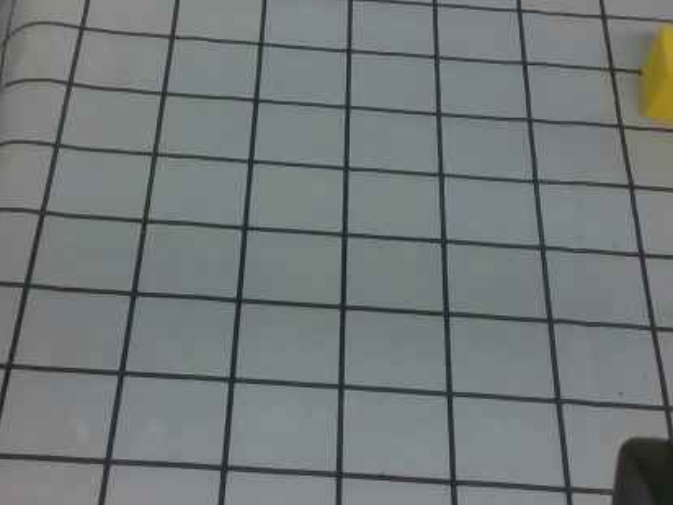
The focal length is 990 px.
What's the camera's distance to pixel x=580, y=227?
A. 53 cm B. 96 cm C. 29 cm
A.
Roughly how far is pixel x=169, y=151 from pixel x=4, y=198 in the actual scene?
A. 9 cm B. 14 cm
A.
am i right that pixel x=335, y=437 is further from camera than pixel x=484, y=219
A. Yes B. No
B.
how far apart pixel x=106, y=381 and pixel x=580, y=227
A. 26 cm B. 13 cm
A.
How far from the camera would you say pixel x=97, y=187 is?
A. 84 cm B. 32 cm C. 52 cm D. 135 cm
C.
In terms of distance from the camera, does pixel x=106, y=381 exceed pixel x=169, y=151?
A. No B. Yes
A.
